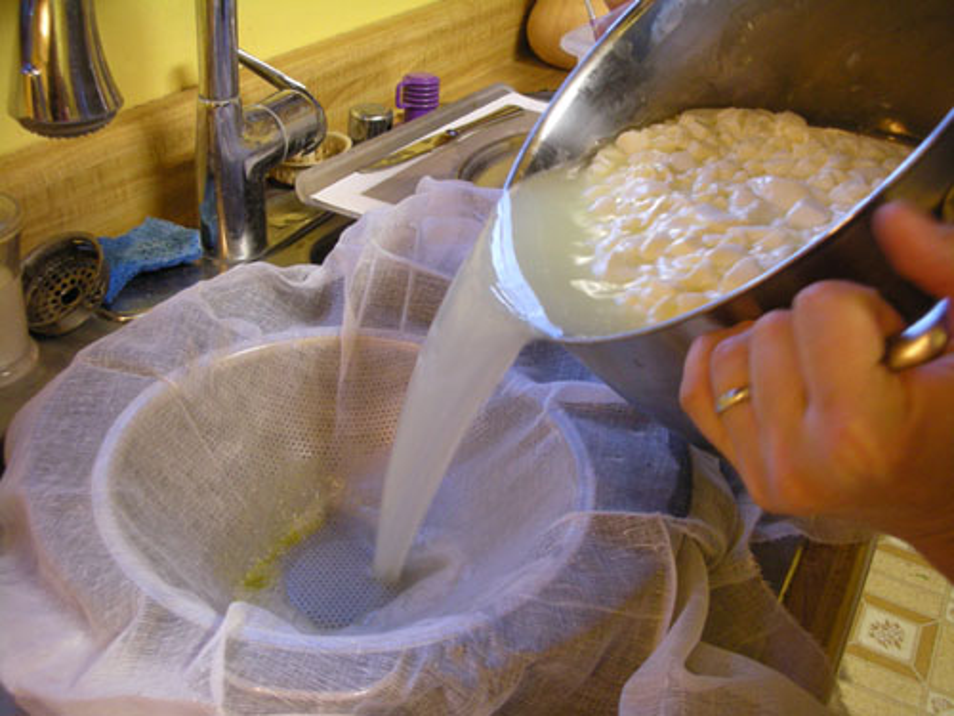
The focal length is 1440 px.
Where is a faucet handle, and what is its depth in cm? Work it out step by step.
Location: (285, 84)
Endpoints: (241, 48), (323, 138)
Apparent span = sqrt((323 - 241)^2 + (138 - 48)^2) = 122 px
Real span: about 10.5 cm
Distance from the camera = focal length * real span / apparent span = 1440 * 10.5 / 122 = 123.9 cm
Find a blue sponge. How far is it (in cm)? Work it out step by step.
Location: (147, 252)
Endpoints: (109, 268), (197, 231)
Apparent span = sqrt((197 - 109)^2 + (268 - 231)^2) = 95 px
Real span: about 8.1 cm
Distance from the camera = focal length * real span / apparent span = 1440 * 8.1 / 95 = 122.8 cm
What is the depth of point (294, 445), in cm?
110.7
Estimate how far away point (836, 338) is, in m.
0.770
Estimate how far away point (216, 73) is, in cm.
117.4
